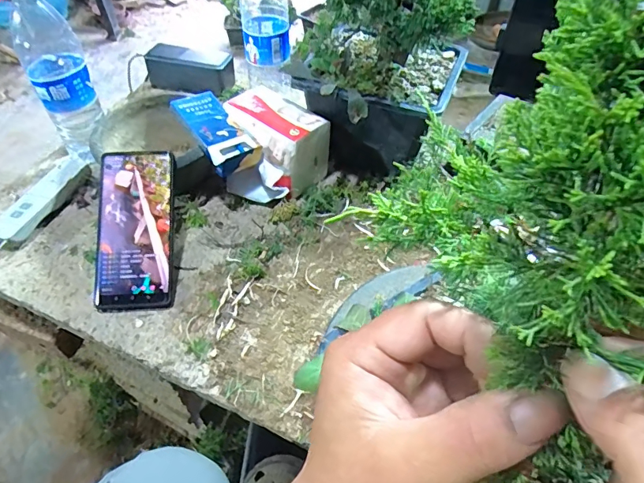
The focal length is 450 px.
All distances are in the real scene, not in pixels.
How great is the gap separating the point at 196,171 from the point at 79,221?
15.1 cm

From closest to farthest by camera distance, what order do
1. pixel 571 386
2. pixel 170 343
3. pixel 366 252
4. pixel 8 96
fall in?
pixel 571 386
pixel 170 343
pixel 366 252
pixel 8 96

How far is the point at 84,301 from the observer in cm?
45.9

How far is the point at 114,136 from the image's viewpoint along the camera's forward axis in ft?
1.820

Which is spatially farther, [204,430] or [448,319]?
[204,430]

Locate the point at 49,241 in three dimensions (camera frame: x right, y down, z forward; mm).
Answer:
(-312, 0, 510)

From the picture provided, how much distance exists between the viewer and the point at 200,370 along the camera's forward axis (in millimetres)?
415

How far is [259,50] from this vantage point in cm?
59.2

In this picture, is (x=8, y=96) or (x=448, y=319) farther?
(x=8, y=96)

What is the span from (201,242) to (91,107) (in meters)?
0.228

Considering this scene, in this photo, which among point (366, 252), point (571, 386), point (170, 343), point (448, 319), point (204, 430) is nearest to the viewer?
point (571, 386)

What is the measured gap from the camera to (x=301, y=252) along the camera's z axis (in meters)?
0.504

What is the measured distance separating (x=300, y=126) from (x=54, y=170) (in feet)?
1.060

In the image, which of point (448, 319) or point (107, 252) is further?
point (107, 252)

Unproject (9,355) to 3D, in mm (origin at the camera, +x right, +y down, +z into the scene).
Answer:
(-778, 284, 1108)

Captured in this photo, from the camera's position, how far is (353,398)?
183 millimetres

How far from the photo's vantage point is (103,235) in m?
0.460

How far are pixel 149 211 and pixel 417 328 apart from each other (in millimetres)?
366

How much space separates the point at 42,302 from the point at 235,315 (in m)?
0.204

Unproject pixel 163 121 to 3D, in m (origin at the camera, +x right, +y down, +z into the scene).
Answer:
(-0.210, -0.159, 0.591)

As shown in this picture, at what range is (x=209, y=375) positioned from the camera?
0.412 meters

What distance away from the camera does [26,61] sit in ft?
1.651

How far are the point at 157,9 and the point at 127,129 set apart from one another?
1903mm
